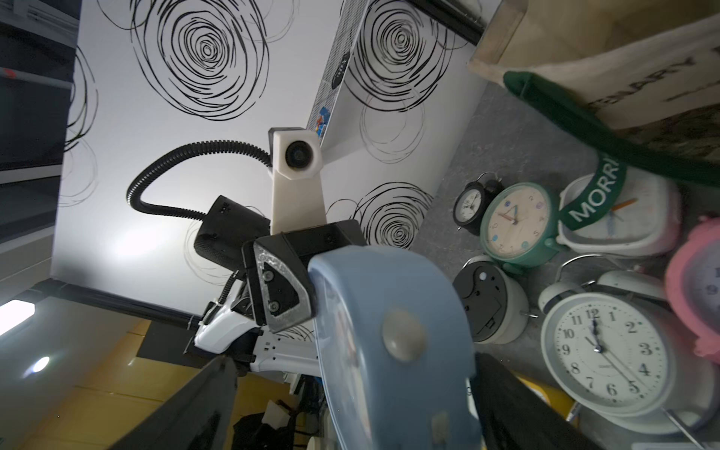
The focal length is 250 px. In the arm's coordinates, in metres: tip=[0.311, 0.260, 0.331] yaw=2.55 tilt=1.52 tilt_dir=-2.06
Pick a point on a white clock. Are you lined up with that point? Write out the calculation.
White clock: pixel (623, 226)
Where the gripper would land if it went straight down: right of the picture
Error right in the picture ≈ 0.075 m (measured in the arm's xy plane; from this camera angle, the point appears left of the landing spot)
Error up in the picture ≈ 0.174 m
Picture right, in the arm's axes = (cos(yaw), sin(yaw)) = (cos(2.55), sin(2.55)) = (-0.830, 0.558)
Picture up, in the arm's axes = (-sin(yaw), cos(yaw)) = (-0.558, -0.830)
Move = error right · picture right + error up · picture up = 0.075 · (-0.830, 0.558) + 0.174 · (-0.558, -0.830) = (-0.159, -0.103) m
Target = tip + move = (0.311, 0.260) + (-0.159, -0.103) = (0.152, 0.157) m
Distance to move = √((-0.159)² + (-0.103)²) = 0.189 m
Lined up (within 0.02 m)? 0.189 ≥ 0.02, so no
